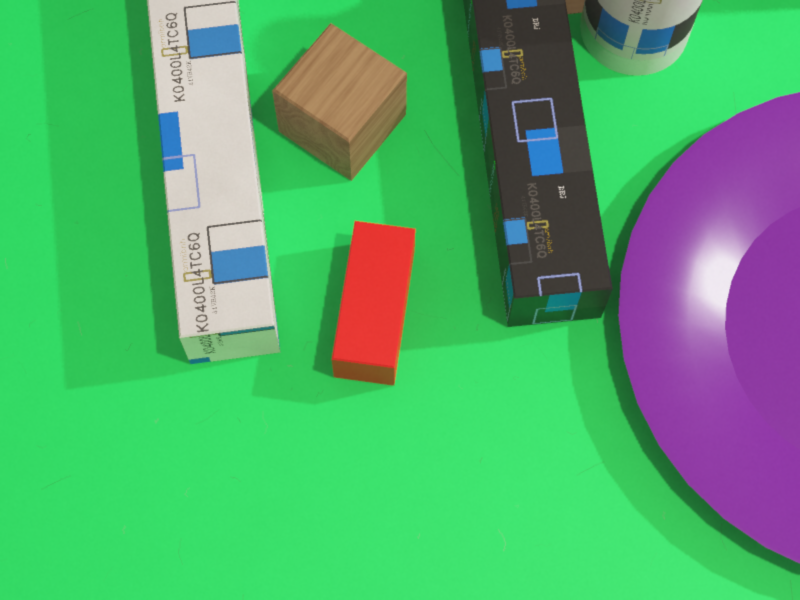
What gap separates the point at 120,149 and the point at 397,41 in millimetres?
143

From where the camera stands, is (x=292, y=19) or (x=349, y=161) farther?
(x=292, y=19)

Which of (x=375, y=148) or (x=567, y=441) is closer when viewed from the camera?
(x=567, y=441)

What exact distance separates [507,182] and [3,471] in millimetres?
254

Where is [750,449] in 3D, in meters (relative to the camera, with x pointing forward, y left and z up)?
(0.649, -0.152, -0.065)

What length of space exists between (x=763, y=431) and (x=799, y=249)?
0.090m

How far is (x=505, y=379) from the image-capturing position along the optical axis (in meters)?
0.669

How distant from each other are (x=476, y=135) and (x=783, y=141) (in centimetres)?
14.3

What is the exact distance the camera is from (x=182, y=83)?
67.6cm

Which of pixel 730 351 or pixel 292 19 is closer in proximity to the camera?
pixel 730 351

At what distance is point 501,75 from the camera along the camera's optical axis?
0.677 meters

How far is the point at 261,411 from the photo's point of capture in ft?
2.178

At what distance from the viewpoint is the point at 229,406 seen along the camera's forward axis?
665 mm

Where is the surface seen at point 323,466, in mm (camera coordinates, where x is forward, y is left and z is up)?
(656, 33, -73)

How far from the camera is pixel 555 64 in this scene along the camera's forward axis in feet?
2.228

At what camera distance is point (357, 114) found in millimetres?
666

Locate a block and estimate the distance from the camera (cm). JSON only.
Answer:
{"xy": [340, 101], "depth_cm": 66.8}

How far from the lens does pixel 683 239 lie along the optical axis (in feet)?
2.228
